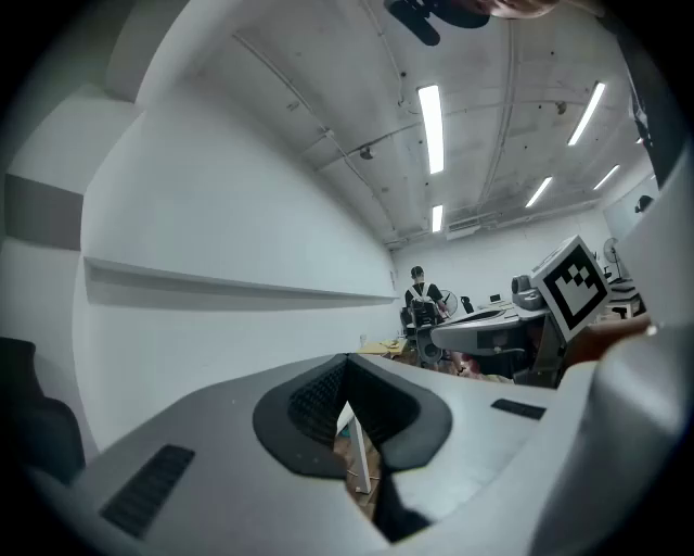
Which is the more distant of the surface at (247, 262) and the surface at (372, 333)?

the surface at (372, 333)

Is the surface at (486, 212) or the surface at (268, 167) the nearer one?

the surface at (268, 167)

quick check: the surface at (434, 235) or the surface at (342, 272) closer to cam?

the surface at (342, 272)

